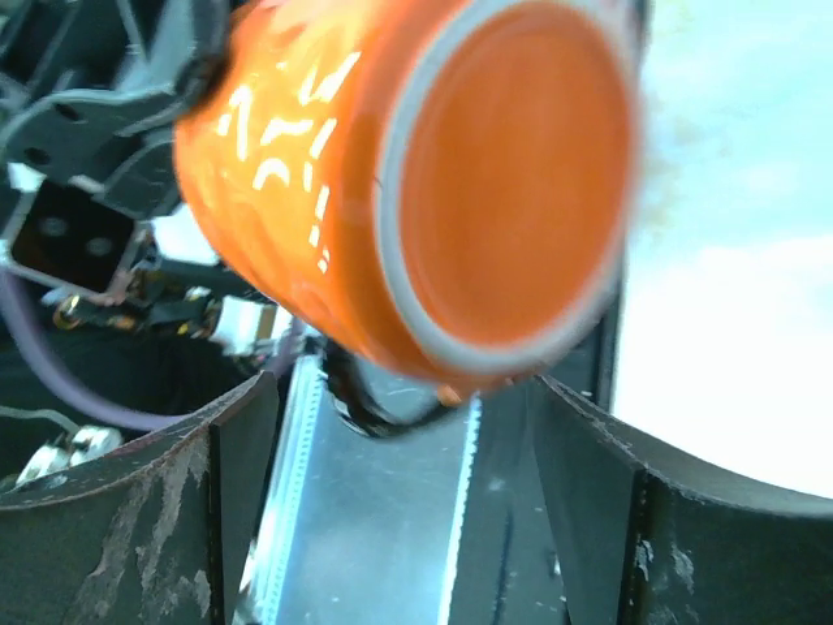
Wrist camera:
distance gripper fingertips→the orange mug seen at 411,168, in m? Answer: 0.08
